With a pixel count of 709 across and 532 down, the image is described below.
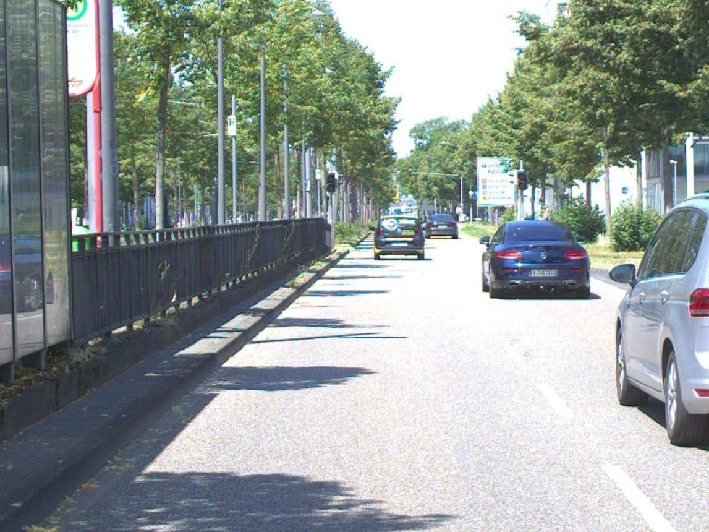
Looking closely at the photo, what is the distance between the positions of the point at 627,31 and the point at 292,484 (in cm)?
4578

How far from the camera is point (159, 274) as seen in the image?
20.9 m

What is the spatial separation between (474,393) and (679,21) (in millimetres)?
31687

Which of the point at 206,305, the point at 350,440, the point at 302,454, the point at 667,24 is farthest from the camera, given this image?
the point at 667,24

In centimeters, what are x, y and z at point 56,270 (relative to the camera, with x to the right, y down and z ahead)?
(-209, 3, 1491)

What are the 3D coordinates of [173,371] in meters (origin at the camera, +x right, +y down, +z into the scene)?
(-1.58, 0.92, 18.53)

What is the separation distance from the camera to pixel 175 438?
48.1ft

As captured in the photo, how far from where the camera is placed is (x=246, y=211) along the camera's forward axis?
32.9 meters

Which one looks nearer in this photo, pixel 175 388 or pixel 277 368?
pixel 175 388

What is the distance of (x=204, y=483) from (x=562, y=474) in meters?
2.16

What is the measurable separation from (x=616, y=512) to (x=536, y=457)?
257 cm

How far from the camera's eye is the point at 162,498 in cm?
1160

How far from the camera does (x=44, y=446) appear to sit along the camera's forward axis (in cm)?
1294

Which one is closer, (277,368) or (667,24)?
(277,368)

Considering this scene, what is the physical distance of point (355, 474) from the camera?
1269cm

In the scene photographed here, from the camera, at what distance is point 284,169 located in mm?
48126

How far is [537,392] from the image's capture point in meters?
18.3

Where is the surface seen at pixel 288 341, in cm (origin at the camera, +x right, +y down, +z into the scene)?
(-80, 91, 2567)

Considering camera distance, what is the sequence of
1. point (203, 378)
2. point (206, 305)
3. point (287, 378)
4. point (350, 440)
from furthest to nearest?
point (206, 305) → point (287, 378) → point (203, 378) → point (350, 440)

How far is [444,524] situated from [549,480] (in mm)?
2014

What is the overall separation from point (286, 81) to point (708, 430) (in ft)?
112

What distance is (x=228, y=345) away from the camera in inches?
883
